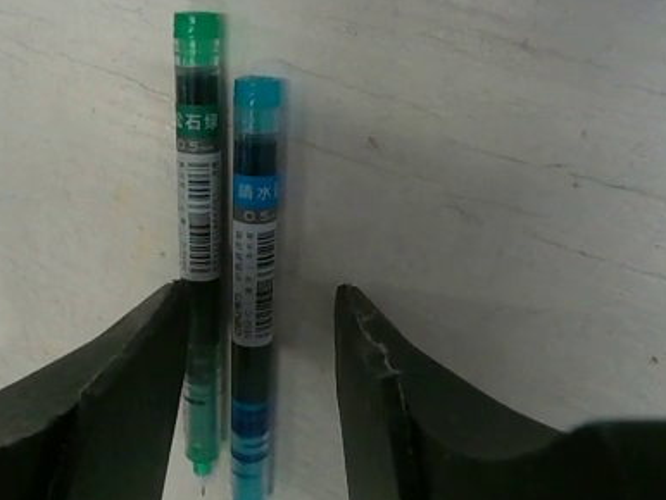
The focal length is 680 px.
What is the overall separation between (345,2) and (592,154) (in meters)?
0.05

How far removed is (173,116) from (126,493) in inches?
3.33

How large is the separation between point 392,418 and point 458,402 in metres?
0.01

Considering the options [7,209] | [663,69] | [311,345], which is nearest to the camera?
[663,69]

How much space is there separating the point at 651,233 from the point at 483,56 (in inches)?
1.72

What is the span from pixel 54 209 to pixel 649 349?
14.2 cm

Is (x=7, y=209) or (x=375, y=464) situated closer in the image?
(x=375, y=464)

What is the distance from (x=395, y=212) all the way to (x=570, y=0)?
50 mm

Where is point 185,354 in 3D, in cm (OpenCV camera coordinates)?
(-3.4, 2.4, 15.4)

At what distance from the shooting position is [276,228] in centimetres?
15.1

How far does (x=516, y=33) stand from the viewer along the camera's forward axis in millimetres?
120

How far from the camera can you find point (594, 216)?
0.415 ft

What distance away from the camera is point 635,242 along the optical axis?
0.412ft

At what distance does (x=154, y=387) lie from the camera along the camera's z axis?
116 mm

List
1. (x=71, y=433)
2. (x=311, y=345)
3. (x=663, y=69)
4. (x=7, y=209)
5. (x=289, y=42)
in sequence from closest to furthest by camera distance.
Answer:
(x=71, y=433)
(x=663, y=69)
(x=289, y=42)
(x=311, y=345)
(x=7, y=209)

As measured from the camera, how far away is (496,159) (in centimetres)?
12.9

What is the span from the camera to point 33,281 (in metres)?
0.18

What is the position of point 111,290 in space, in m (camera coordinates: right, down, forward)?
(-0.058, 0.011, 0.175)

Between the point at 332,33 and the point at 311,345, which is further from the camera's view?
the point at 311,345

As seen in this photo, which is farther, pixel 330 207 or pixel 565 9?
pixel 330 207

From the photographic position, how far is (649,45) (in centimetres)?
11.4

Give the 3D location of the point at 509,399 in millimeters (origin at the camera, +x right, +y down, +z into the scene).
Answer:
(37, 31, 145)

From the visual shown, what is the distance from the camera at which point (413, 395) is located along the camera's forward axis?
8.9 centimetres
